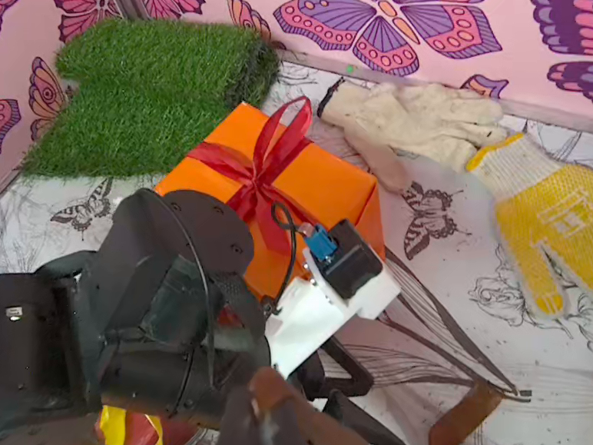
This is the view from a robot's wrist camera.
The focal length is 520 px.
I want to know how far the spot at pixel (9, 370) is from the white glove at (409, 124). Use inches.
Estimated: 18.9 in.
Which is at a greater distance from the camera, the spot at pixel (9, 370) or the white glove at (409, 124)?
The white glove at (409, 124) is further away.
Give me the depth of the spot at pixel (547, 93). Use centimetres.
I'd estimate 60.4 cm.
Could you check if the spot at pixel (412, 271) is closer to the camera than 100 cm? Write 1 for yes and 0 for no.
1
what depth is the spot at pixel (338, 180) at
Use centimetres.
Estimated at 46.4 cm.
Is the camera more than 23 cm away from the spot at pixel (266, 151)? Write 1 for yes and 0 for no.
1
